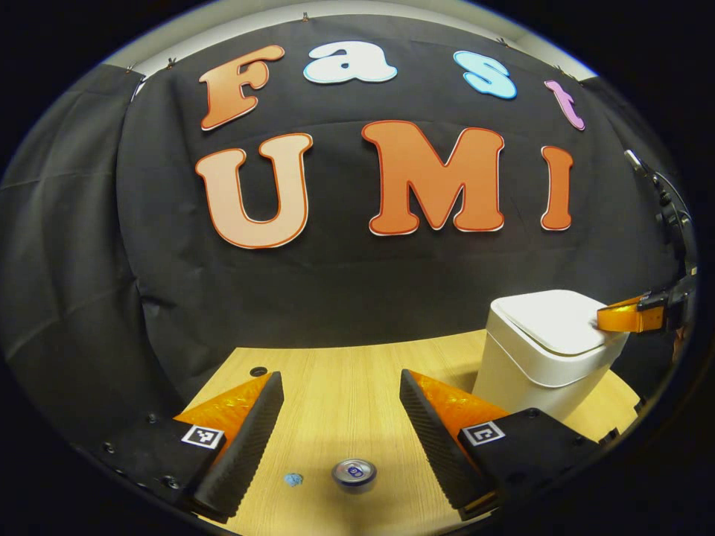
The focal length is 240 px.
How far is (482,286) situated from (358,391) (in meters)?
0.452

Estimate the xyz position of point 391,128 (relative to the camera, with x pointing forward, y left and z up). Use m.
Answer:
(0.475, -0.088, 0.377)

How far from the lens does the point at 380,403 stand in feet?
1.431

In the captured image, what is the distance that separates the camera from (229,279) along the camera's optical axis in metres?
0.599

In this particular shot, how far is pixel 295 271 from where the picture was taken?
1.938 feet

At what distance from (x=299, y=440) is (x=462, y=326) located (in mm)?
559

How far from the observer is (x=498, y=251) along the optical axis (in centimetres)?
57.2

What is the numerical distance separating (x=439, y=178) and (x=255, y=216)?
46.1 centimetres

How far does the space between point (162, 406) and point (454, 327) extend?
95.7 centimetres

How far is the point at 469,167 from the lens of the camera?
0.498m

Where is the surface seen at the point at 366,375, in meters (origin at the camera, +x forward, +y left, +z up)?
(0.538, -0.026, -0.303)

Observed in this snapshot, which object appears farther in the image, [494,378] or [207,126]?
[207,126]

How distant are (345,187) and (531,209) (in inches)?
20.87

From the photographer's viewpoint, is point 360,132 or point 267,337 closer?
point 360,132

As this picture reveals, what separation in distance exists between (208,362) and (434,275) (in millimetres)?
739

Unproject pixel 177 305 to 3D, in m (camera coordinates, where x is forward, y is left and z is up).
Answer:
(0.540, 0.518, -0.121)

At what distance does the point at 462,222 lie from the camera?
544mm

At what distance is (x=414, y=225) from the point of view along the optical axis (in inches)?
21.57

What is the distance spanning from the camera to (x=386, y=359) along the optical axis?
23.49 inches

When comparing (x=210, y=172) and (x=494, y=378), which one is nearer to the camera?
(x=494, y=378)

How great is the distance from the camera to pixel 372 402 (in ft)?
1.446
